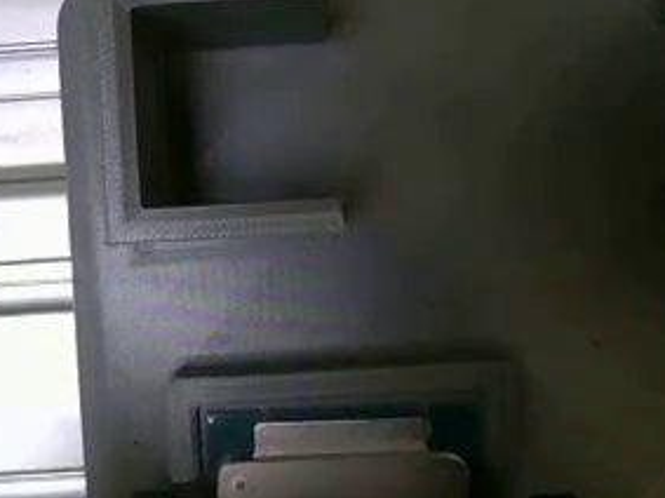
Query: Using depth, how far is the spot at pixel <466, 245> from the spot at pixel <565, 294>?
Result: It comes to 2.0cm.
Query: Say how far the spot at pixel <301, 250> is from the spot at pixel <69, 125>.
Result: ~4.7cm
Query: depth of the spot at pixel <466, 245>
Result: It's 16.5cm away.
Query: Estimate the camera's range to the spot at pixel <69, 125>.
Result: Its depth is about 16.4cm.
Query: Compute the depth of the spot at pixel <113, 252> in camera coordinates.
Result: 16.1cm from the camera.
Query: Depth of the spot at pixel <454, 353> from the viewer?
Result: About 16.5cm.
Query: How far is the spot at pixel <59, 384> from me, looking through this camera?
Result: Roughly 16.9cm.
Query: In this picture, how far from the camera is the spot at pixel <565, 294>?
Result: 16.6cm.
